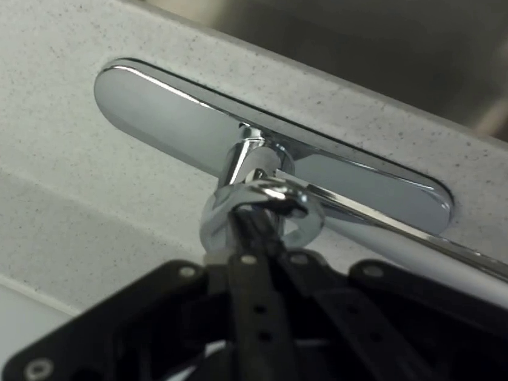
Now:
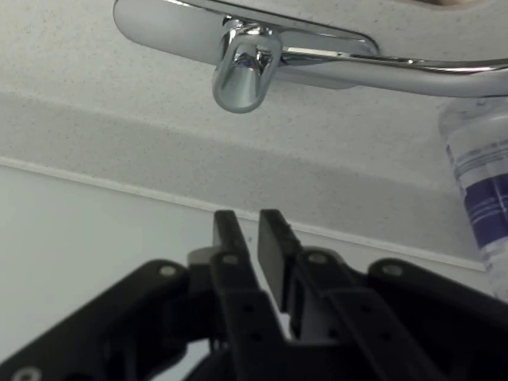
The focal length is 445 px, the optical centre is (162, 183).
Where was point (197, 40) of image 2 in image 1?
[198, 142]
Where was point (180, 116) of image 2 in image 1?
[170, 224]
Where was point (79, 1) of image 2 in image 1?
[54, 66]
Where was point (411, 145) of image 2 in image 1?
hidden
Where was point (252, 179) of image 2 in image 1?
hidden
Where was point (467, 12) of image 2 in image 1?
out of view
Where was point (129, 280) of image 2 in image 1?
on the gripper
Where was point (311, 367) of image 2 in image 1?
on the gripper
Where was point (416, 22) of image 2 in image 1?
out of view
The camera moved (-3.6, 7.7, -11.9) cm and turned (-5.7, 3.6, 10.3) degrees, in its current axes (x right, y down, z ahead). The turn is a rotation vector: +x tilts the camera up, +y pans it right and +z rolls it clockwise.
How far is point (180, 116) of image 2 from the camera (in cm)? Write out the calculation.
Same point in image 1: (170, 224)
Lens distortion: small
With the camera's turn undone = (170, 224) rotated by (5.7, -3.6, -10.3) degrees = (145, 180)
Parallax in y = 180 - 116 = 64 px
Pixels from centre = 180 - 183 = -3 px
Depth = (focal length × move down - pixels from centre × move ahead) / parallax = (445 × 7.7 - (-3) × (-11.9)) / 64 = (3426.5 - 35.7) / 64 = 3390.8 / 64 = 53.0 cm
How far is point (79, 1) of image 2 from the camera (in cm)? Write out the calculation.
Same point in image 1: (54, 66)
Lens distortion: small
With the camera's turn undone = (54, 66) rotated by (5.7, -3.6, -10.3) degrees = (-4, 40)
Parallax in x = -4 - 79 = -83 px
Pixels from centre = -4 - 162 = -166 px
Depth = (focal length × move right - pixels from centre × move ahead) / parallax = (445 × (-3.6) - (-166) × (-11.9)) / (-83) = (-1602 - 1975.4) / (-83) = -3577.4 / (-83) = 43.1 cm
